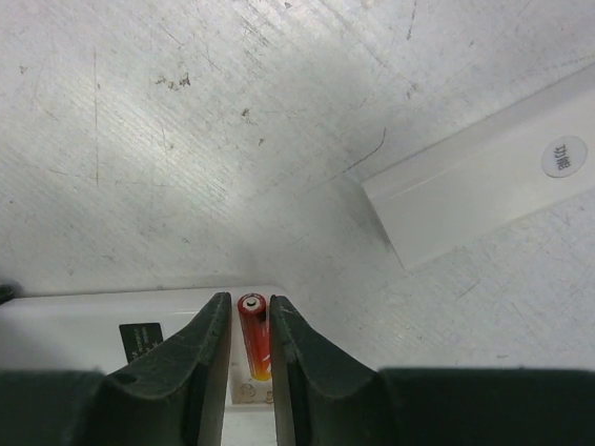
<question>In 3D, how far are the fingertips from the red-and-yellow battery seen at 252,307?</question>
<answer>0.2 centimetres</answer>
